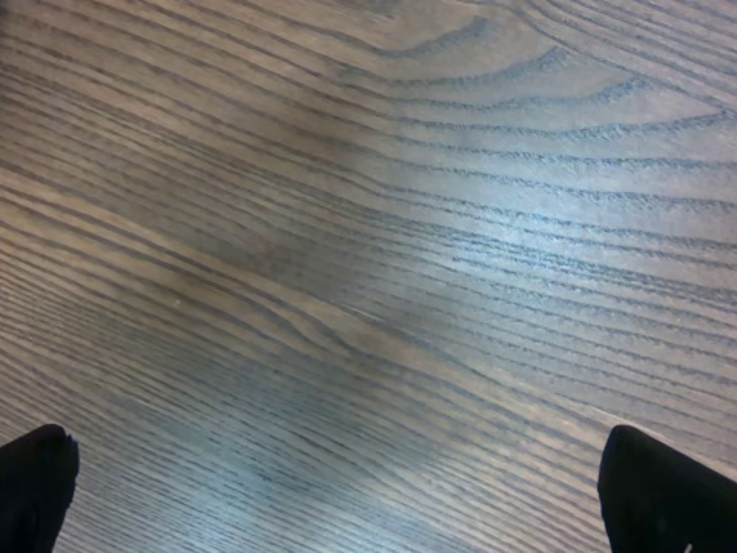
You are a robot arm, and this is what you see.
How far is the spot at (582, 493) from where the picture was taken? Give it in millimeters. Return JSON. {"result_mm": 205}
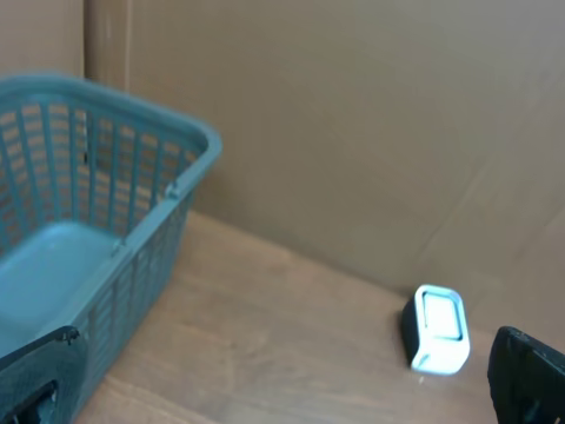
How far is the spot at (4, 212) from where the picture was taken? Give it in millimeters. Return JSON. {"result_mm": 528}
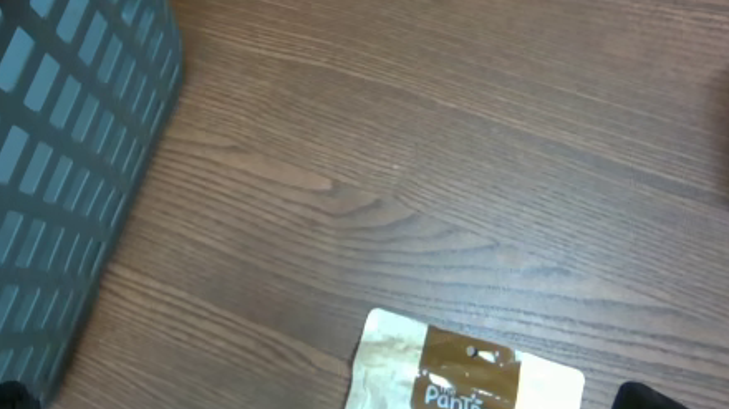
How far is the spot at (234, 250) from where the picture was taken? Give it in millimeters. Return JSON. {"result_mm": 406}
